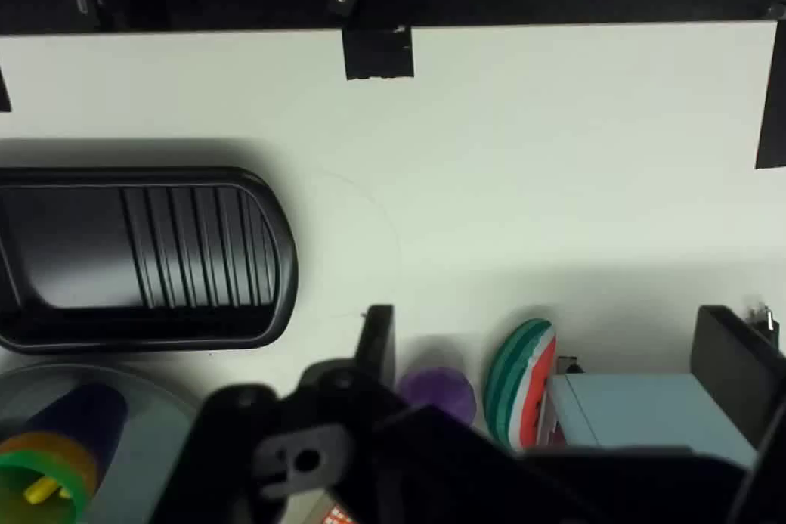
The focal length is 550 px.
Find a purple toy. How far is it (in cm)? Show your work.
Position in the image: (437, 386)
Edge pixels: (402, 376), (475, 402)
Apparent size = √((475 − 402)² + (402 − 376)²) = 77 px
Actual size ≈ 6.6 cm
Depth = focal length × actual size / apparent size = 550 × 6.6 / 77 = 47.1 cm
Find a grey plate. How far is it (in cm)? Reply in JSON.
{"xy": [13, 396], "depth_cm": 47.8}
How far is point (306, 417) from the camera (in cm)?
11.2
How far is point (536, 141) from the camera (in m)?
0.437
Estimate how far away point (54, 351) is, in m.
0.448
